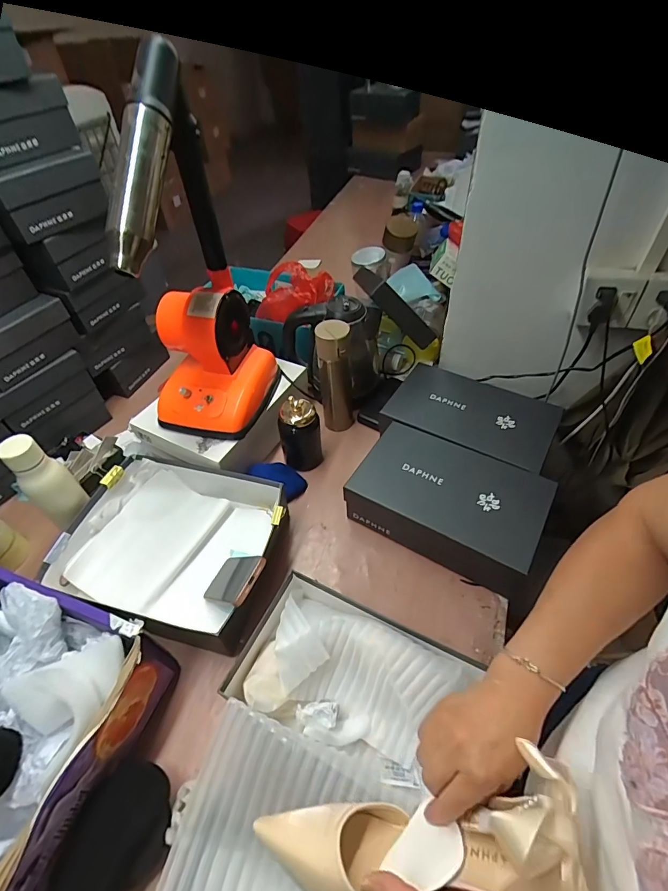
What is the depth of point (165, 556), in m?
0.624
